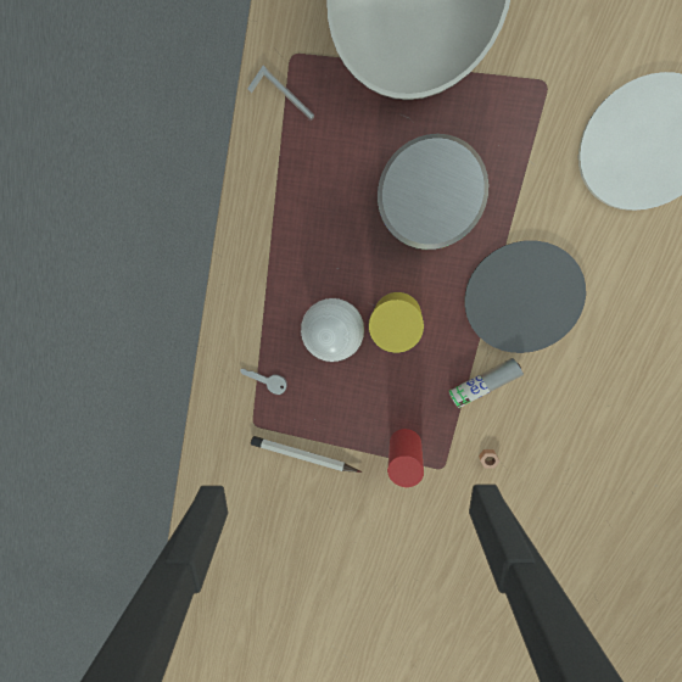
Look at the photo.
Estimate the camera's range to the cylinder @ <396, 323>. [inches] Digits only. 12.1
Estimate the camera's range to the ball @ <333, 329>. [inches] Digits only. 12.2
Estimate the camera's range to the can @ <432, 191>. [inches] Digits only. 11.4
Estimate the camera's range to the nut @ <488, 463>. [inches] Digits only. 14.7
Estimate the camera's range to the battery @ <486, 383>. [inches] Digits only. 13.3
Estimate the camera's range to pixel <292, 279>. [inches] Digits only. 14.2
